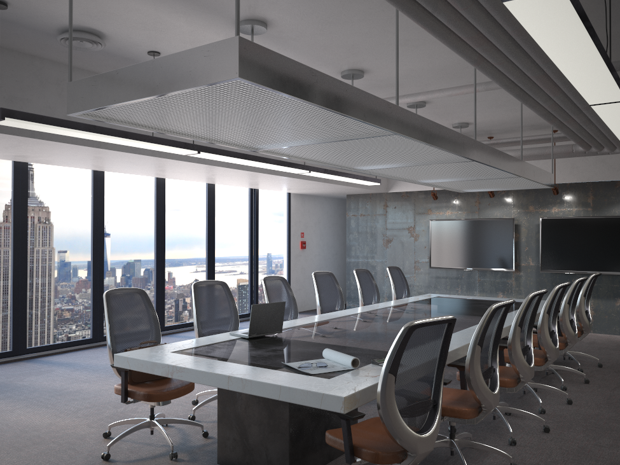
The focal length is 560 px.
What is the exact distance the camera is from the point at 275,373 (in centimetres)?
340

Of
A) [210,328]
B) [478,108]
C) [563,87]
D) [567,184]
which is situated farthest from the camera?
[567,184]

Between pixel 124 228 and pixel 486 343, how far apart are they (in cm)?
636

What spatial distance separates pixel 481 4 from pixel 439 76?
3.15 m

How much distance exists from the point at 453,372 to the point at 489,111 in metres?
3.65

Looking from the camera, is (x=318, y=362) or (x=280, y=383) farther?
(x=318, y=362)

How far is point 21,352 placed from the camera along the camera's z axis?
737cm

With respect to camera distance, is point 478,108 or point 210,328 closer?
point 210,328

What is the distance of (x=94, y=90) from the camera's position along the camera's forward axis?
321 cm

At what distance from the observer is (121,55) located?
5502mm

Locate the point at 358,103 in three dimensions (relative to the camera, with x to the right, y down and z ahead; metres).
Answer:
(0.30, -0.79, 3.47)

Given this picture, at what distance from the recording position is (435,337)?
9.94 ft

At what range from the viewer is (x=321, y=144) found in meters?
4.47

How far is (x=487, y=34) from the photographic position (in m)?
3.40

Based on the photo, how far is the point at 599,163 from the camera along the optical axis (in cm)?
936

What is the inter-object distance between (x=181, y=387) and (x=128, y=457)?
0.59 metres

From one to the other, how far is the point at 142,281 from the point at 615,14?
7.23 m

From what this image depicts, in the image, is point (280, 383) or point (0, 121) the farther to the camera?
point (0, 121)

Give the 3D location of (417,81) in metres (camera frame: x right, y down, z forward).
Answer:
(1.21, -1.71, 6.36)

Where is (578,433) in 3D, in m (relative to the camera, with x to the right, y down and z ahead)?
(2.16, 1.62, 4.52)

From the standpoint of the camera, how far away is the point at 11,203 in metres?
7.29

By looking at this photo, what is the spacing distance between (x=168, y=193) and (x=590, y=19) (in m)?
6.78

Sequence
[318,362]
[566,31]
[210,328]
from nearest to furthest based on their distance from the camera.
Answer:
[566,31] → [318,362] → [210,328]
